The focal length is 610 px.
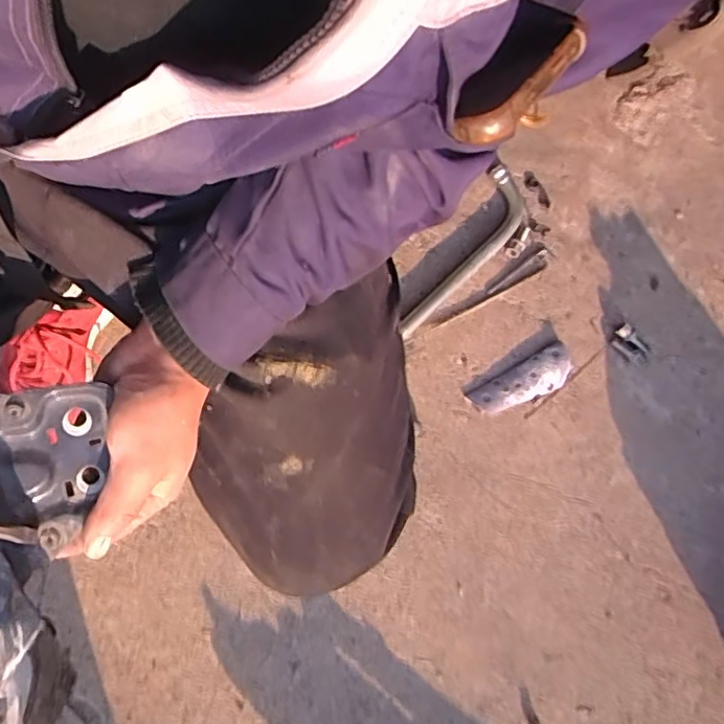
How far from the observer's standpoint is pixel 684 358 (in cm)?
86.4

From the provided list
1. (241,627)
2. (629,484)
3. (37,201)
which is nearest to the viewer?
(37,201)

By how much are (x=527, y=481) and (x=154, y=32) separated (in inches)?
26.41

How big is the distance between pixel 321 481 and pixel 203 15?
11.92 inches

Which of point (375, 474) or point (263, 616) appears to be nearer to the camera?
point (375, 474)

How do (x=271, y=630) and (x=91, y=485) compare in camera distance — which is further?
(x=271, y=630)

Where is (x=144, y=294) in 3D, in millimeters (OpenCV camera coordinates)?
(-142, -44, 381)

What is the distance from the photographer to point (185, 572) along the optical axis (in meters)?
0.68

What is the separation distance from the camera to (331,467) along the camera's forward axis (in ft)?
1.42

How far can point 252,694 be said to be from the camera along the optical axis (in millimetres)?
657

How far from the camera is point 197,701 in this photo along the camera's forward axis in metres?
0.65

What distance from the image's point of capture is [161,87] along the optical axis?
22.3 centimetres

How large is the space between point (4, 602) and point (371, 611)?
1.489 feet

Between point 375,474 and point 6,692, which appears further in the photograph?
point 375,474

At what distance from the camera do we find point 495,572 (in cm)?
73.7

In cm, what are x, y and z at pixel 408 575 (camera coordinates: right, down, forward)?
(4.9, 24.3, 71.9)

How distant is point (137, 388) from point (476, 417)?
0.51 meters

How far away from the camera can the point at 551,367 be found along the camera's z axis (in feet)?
2.65

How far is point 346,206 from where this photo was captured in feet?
1.16

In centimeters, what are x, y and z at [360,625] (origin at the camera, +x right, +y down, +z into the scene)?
(-0.6, 29.2, 69.5)

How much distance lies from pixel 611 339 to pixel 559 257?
129 millimetres

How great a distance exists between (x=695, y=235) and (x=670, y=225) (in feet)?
0.13

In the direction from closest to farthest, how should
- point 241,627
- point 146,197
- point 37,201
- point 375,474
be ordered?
point 37,201 < point 146,197 < point 375,474 < point 241,627
